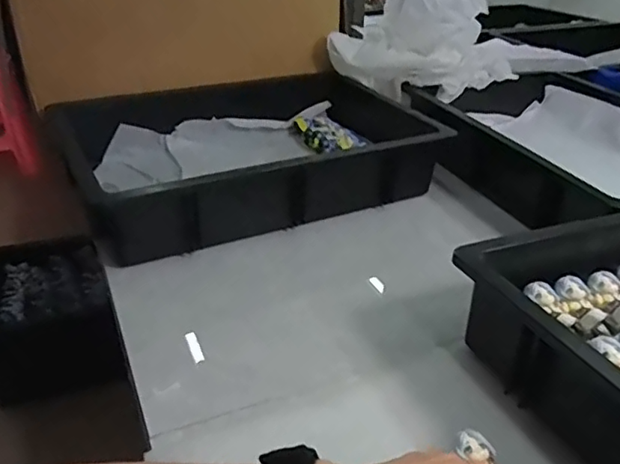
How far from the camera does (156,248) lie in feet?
1.975

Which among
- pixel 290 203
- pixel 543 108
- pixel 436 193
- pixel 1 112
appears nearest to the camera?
pixel 290 203

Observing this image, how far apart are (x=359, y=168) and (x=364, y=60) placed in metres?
0.292

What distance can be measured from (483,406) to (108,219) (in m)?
0.371

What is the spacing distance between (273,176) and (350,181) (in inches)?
4.39

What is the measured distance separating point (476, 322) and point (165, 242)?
321 millimetres

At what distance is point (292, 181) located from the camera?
62.3 centimetres

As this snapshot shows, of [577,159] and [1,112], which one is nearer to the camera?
[577,159]

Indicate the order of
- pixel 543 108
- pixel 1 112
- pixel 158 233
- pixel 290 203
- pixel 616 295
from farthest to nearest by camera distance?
1. pixel 1 112
2. pixel 543 108
3. pixel 290 203
4. pixel 158 233
5. pixel 616 295

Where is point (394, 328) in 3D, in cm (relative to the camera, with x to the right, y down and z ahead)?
(7.8, 8.8, 52.8)

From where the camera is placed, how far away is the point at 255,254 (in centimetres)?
63.3

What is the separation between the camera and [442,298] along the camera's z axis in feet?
1.827

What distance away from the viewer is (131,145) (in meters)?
0.809

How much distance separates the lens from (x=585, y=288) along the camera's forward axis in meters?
0.498

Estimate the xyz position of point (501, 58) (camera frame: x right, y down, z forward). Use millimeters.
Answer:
(309, -280, 928)

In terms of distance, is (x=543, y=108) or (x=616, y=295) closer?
(x=616, y=295)

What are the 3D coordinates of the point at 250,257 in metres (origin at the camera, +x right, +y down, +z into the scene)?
(-0.065, 0.028, 0.627)

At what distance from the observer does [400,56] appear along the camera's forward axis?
0.876 m

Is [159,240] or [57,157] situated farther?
[57,157]

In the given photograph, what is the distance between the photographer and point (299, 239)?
2.176 feet

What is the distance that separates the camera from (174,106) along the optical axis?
814 mm

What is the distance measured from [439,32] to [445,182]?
0.239 metres

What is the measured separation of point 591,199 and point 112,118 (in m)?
0.597
